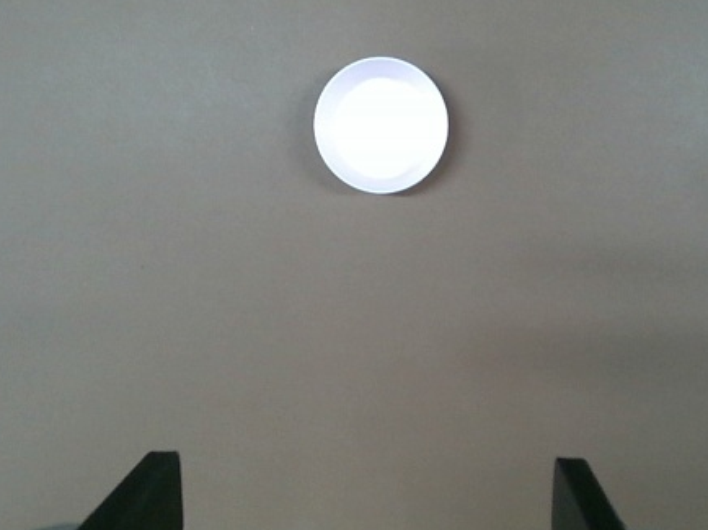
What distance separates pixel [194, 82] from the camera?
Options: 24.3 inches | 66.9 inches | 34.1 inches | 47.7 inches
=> 24.3 inches
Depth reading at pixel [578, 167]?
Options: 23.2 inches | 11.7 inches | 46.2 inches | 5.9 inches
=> 23.2 inches
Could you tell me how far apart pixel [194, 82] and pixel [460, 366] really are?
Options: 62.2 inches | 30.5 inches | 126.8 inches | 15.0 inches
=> 15.0 inches
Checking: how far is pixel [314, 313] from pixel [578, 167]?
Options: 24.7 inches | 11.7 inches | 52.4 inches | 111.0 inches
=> 11.7 inches
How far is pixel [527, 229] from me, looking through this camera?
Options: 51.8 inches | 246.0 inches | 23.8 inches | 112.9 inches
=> 23.8 inches
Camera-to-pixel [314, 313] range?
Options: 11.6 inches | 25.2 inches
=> 25.2 inches
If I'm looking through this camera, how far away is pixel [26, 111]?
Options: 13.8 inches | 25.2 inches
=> 25.2 inches
